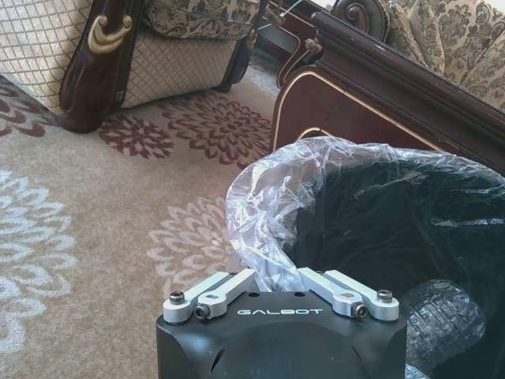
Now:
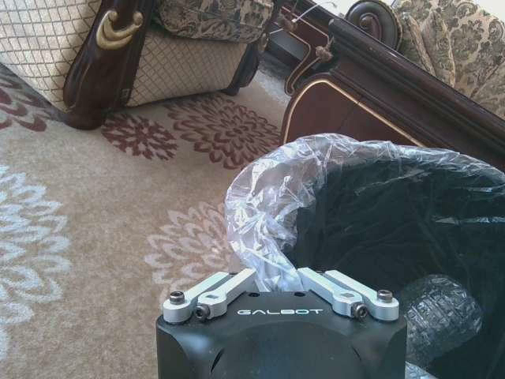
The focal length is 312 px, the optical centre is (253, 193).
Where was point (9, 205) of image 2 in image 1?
[14, 208]
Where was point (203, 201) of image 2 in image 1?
[201, 196]
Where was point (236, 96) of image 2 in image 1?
[228, 93]
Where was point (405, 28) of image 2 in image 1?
[393, 17]
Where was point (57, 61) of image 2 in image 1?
[51, 67]
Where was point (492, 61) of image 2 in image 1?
[481, 44]
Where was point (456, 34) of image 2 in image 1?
[444, 19]
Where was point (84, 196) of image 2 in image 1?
[86, 196]
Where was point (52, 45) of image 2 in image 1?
[46, 52]
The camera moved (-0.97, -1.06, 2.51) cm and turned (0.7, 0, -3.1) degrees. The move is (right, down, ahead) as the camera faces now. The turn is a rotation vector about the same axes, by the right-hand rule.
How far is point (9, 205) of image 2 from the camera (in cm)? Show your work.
In image 1: (14, 208)
Lens distortion: small
Without the rotation = (14, 208) rotated by (-0.7, 0, 3.1) degrees = (13, 199)
Parallax in y = 199 - 205 = -6 px, too small to triangulate
Estimated depth ~ 54.9 cm
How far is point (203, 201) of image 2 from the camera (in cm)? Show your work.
In image 1: (201, 196)
Lens distortion: small
Without the rotation = (201, 196) rotated by (-0.7, 0, 3.1) degrees = (201, 197)
Parallax in y = 197 - 201 = -4 px, too small to triangulate
Estimated depth ~ 81.2 cm
